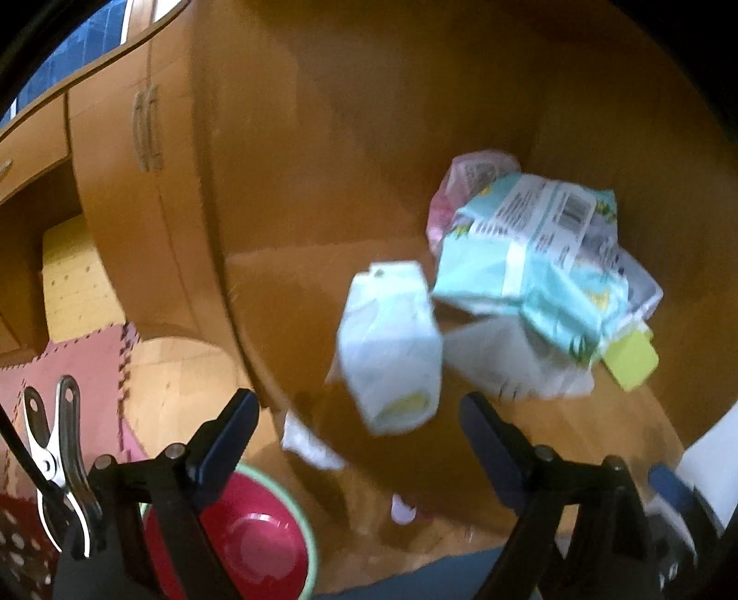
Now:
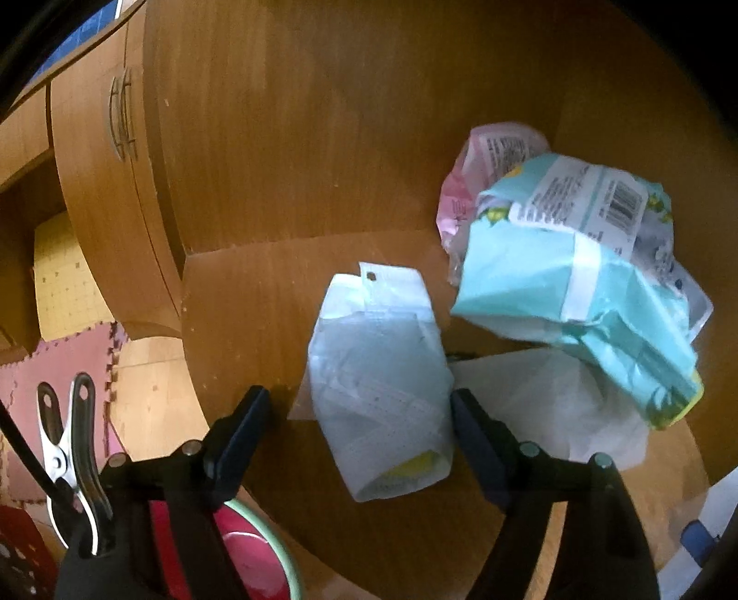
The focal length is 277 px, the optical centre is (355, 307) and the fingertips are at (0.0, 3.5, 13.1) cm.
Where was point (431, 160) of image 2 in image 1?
[425, 180]
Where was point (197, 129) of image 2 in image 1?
[241, 157]
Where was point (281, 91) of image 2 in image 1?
[307, 130]
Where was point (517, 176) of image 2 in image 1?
[487, 194]
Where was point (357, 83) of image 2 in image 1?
[364, 125]
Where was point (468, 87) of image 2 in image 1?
[456, 118]
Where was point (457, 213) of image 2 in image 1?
[443, 223]
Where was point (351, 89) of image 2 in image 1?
[359, 130]
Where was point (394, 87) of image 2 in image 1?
[395, 125]
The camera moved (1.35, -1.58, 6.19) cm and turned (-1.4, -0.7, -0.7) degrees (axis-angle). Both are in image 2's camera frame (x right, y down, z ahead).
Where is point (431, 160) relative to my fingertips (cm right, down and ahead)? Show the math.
Match in image 1: (425, 180)
Lens distortion: too large to triangulate
Depth ~ 20.5 cm
Right of the camera ~ 6.4 cm
Down from the camera ~ -12.4 cm
From the fingertips = (right, down, depth) - fingertips = (6.4, -12.4, 20.5) - (0.0, 3.5, 13.1) = (6.4, -15.9, 7.4) cm
If I closed now, would that point be between the fingertips? no
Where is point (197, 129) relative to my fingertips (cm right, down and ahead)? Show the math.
Match in image 1: (241, 157)
Lens distortion: too large to triangulate
Depth ~ 14.3 cm
Right of the camera ~ -11.2 cm
Down from the camera ~ -12.6 cm
From the fingertips = (right, down, depth) - fingertips = (-11.2, -12.6, 14.3) - (0.0, 3.5, 13.1) = (-11.2, -16.1, 1.2) cm
If I closed now, would that point be between the fingertips? no
